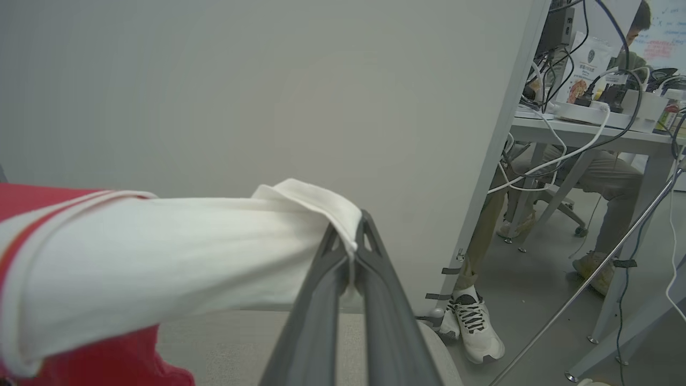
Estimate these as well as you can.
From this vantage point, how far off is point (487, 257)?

About 134.2 cm.

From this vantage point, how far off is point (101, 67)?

About 49.2 cm.

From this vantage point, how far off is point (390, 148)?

About 52.7 cm.

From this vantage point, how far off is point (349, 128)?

About 51.6 cm.

